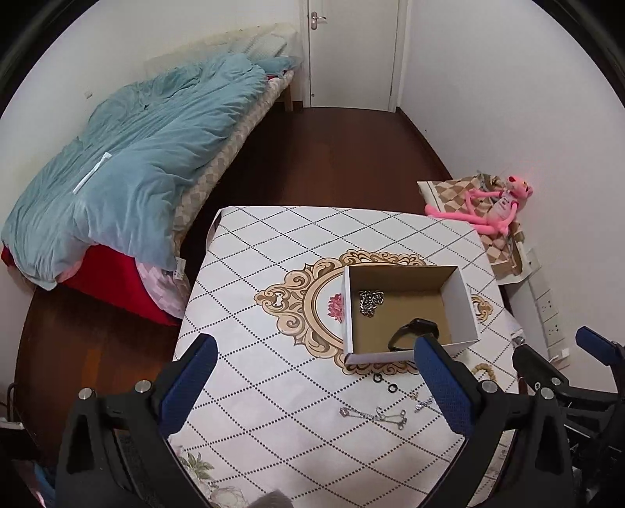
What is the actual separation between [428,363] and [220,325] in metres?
0.318

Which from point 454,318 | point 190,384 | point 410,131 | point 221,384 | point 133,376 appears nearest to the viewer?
point 190,384

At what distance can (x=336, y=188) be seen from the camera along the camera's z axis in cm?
121.7

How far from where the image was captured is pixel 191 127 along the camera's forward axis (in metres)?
0.529

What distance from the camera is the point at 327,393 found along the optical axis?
28.6 cm

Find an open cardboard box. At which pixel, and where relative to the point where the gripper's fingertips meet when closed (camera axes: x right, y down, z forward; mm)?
(467,297), offset (214, 10, 153)

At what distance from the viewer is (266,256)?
0.415 m

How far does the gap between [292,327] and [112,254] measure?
44.9 centimetres

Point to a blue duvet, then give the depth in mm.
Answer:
(137, 156), 375 mm

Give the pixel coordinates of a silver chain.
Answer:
[370, 301]

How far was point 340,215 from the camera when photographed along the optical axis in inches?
18.54

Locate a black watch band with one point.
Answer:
(410, 328)

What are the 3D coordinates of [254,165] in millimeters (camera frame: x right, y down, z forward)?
(-371, -616, 1360)

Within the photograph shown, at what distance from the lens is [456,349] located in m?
0.272

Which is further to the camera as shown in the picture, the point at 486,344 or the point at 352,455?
the point at 486,344

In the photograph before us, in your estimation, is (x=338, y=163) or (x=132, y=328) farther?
(x=338, y=163)

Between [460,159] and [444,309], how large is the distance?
1148 mm

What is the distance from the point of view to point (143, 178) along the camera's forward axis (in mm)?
364

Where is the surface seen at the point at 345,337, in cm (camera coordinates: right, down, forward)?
(3.8, 8.5, 27.4)

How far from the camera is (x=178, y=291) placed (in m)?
0.487

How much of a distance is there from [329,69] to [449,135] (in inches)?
52.49
